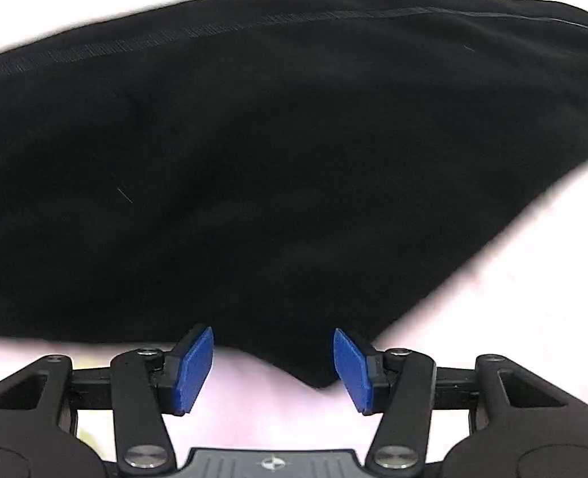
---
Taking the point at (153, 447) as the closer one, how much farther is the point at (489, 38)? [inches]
about 9.9 in
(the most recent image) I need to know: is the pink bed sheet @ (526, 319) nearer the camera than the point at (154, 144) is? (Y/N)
Y
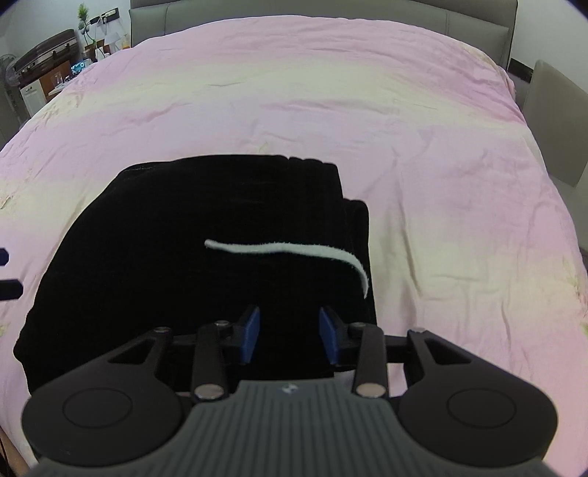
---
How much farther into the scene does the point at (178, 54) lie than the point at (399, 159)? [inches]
about 10.7 in
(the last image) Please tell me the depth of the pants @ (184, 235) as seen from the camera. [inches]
about 7.8 in
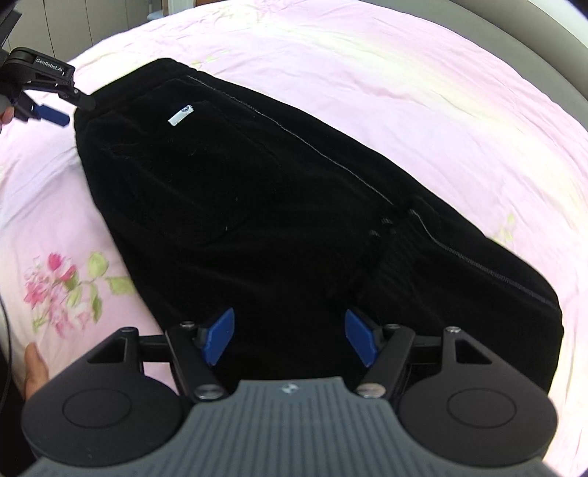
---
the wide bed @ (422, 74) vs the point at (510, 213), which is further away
the wide bed @ (422, 74)
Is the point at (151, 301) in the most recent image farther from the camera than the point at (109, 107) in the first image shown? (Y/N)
N
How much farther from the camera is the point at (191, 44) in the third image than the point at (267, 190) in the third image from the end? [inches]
9.8 in
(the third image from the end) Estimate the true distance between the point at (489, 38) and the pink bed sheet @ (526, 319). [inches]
about 9.9 in
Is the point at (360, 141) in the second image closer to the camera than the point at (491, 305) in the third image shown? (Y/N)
N
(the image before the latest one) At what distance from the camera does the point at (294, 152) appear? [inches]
about 15.2 in
